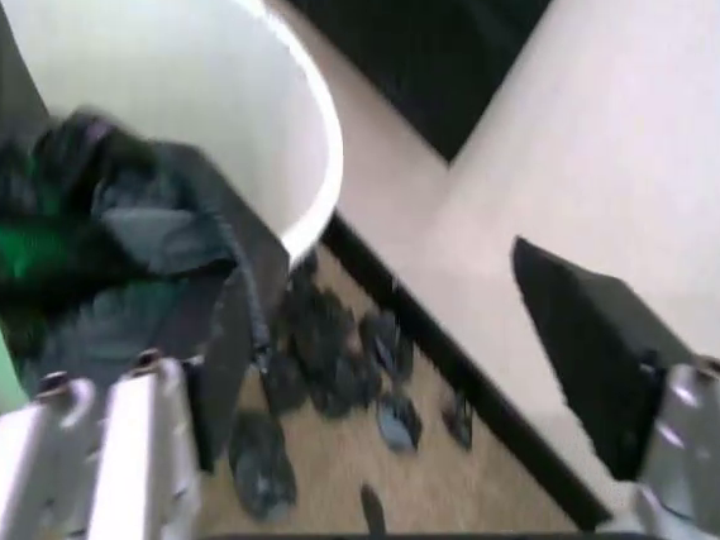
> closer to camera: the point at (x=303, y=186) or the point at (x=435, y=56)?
the point at (x=303, y=186)
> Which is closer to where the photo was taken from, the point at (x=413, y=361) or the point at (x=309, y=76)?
the point at (x=309, y=76)
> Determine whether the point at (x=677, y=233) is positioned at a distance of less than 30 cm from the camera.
no
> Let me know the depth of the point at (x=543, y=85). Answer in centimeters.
roughly 41.7 cm
